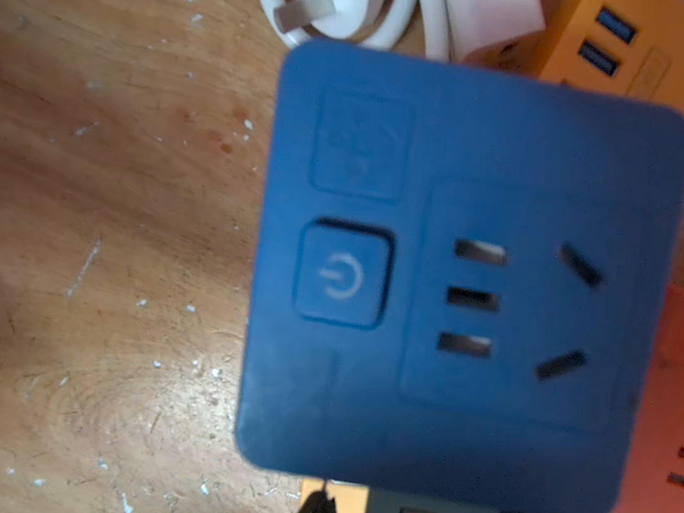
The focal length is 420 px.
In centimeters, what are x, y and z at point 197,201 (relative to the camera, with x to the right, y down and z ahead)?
(-4.8, -1.7, 15.6)

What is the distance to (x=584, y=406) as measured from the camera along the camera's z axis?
57mm

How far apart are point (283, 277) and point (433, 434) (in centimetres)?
3.1

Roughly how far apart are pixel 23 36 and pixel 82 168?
41 mm

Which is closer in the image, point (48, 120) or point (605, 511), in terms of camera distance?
point (605, 511)

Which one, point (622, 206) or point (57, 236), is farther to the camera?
point (57, 236)

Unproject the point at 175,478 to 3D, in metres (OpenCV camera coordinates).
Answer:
(-0.060, 0.077, 0.166)

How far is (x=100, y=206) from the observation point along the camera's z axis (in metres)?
0.160

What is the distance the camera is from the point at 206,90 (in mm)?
153

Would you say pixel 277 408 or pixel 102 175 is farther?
pixel 102 175

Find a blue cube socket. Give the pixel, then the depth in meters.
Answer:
(461, 296), 0.059 meters

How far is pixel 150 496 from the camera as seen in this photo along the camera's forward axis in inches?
6.59

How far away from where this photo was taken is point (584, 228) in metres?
0.056

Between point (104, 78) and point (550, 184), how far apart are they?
151 mm

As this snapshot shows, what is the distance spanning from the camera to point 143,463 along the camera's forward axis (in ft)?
0.546

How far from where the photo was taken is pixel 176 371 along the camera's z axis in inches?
6.38

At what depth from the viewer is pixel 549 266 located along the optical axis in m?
0.057
